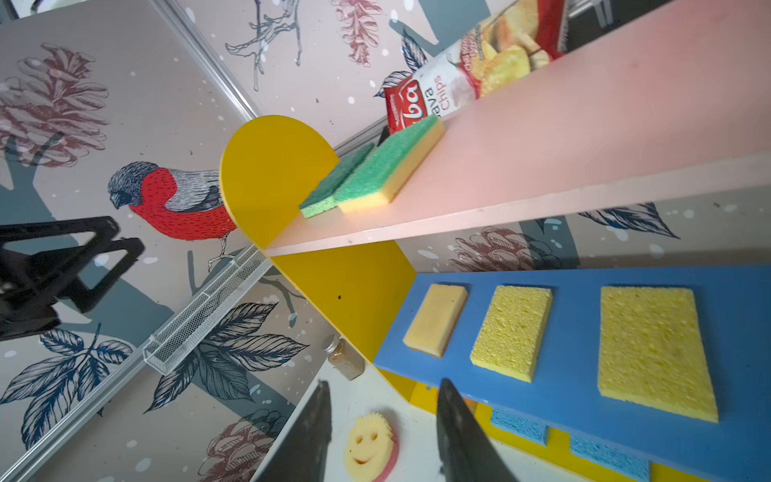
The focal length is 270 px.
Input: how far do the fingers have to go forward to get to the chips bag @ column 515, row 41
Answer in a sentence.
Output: The along-axis distance from the fingertips to the chips bag works out to 289 mm.
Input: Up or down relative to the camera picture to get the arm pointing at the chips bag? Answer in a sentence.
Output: In the wrist camera frame, the gripper points at the chips bag by going up.
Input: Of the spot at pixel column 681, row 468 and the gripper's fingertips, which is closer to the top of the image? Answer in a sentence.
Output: The gripper's fingertips are nearer the top of the image than the spot at pixel column 681, row 468.
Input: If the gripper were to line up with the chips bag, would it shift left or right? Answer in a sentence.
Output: To center on the chips bag, the arm must translate right.
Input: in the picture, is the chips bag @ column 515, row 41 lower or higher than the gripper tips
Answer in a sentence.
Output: The chips bag @ column 515, row 41 is higher in the picture.
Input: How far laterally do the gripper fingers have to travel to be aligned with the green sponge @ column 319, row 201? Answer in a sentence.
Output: Lining my fingers up with the green sponge @ column 319, row 201 takes a sideways move of 73 mm left.
